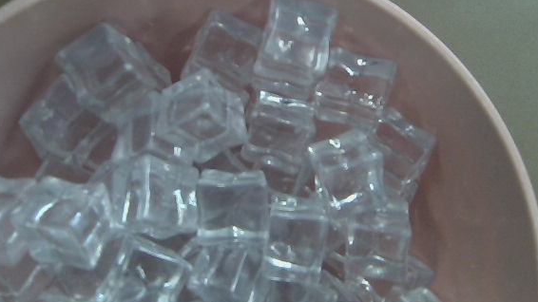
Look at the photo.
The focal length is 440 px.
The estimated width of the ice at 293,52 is 23 millimetres.
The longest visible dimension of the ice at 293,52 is 34 millimetres.
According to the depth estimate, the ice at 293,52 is 152 millimetres from the camera.
